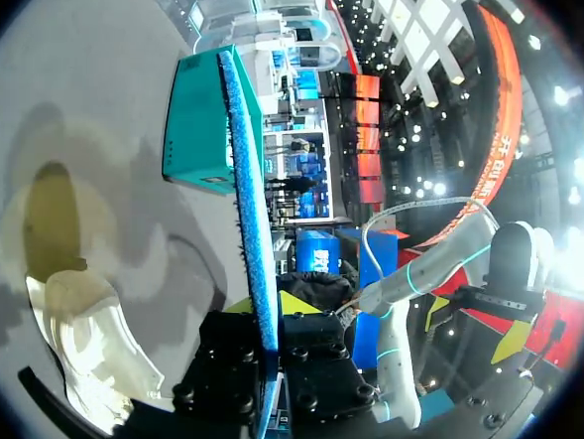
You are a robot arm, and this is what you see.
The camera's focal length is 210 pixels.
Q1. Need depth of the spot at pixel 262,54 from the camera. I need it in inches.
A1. 156.1 inches.

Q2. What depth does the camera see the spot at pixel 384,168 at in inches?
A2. 242.3 inches.

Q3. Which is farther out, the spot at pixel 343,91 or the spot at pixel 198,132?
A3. The spot at pixel 343,91.

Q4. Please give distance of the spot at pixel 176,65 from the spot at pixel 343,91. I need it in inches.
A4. 284.7 inches.

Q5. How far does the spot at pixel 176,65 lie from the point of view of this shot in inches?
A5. 12.9 inches.

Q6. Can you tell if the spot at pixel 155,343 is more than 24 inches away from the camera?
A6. Nope.

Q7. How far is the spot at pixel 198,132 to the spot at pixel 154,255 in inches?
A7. 9.4 inches.

